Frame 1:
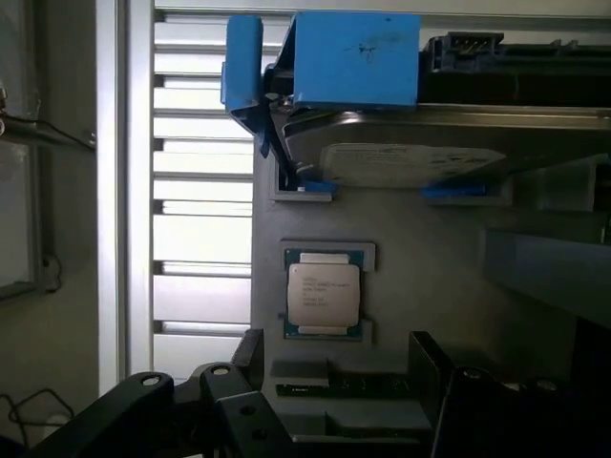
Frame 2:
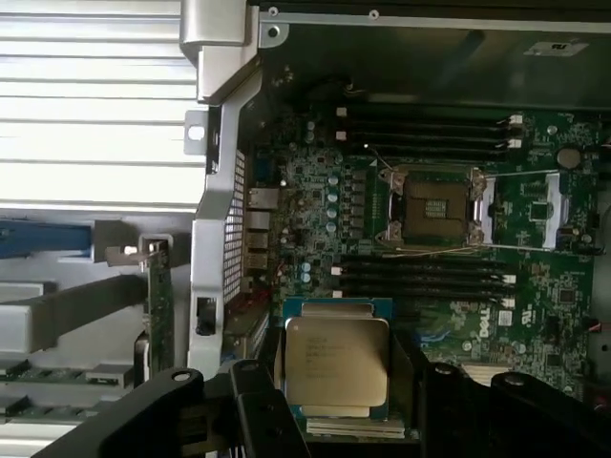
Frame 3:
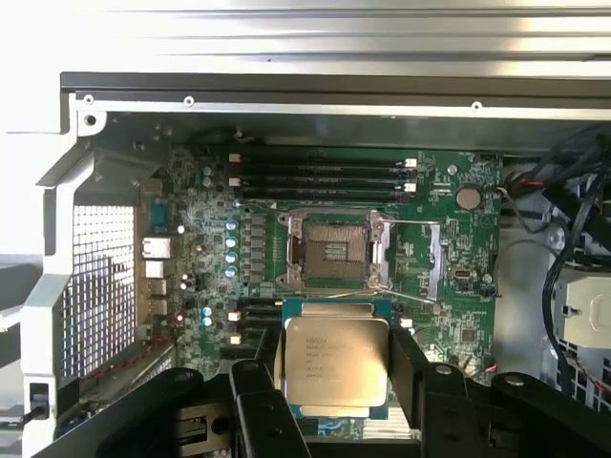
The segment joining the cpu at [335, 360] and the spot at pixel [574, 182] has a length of 29.9 cm.
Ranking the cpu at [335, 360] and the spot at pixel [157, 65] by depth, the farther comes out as the spot at pixel [157, 65].
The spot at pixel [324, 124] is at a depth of 25.3 cm.
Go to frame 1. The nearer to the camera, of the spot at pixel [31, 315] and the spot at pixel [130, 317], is the spot at pixel [130, 317].
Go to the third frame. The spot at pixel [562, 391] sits 32.3 cm from the camera.
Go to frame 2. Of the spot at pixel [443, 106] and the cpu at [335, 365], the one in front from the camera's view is the cpu at [335, 365].
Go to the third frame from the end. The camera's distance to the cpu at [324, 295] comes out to 22.1 cm.
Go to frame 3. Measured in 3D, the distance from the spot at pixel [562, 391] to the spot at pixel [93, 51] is 42.3 cm.
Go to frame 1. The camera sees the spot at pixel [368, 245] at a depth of 22.2 cm.
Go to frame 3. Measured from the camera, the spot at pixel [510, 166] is 33.2 cm away.
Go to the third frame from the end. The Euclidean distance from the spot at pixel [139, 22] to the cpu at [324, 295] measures 20.6 cm.
